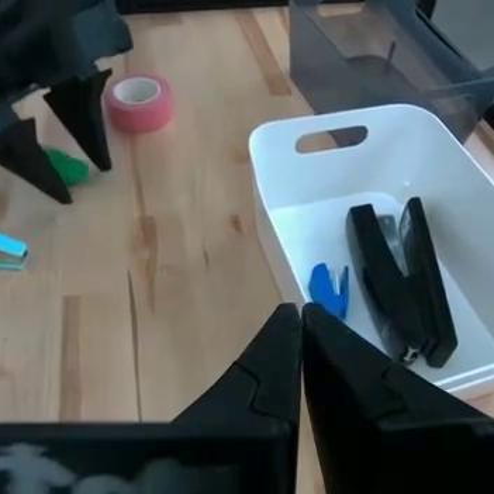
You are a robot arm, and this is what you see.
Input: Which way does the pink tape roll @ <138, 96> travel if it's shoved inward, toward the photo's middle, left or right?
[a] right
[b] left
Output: a
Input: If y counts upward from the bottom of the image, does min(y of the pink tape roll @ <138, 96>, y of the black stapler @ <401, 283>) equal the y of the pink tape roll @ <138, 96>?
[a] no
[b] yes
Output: a
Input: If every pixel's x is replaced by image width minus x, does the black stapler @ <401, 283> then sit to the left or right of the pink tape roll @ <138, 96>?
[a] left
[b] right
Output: a
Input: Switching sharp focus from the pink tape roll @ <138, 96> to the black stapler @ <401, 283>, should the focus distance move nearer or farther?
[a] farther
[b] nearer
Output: b
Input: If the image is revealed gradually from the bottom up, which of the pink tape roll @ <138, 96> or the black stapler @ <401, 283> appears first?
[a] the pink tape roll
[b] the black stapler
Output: b
